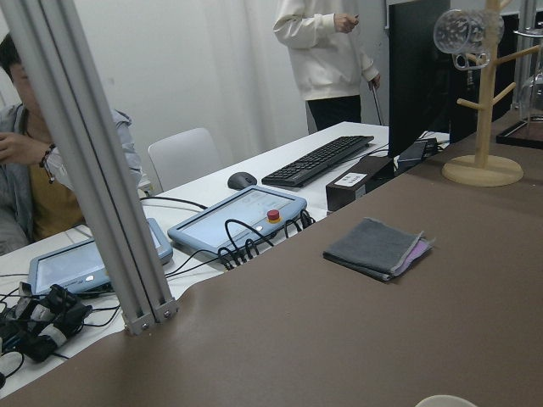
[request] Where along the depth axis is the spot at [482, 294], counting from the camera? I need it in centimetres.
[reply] 49.7
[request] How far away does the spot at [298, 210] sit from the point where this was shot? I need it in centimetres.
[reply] 93.4
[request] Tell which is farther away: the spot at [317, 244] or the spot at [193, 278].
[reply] spot at [193, 278]
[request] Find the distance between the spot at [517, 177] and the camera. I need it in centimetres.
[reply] 76.1
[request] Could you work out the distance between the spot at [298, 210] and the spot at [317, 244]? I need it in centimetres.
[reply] 27.9
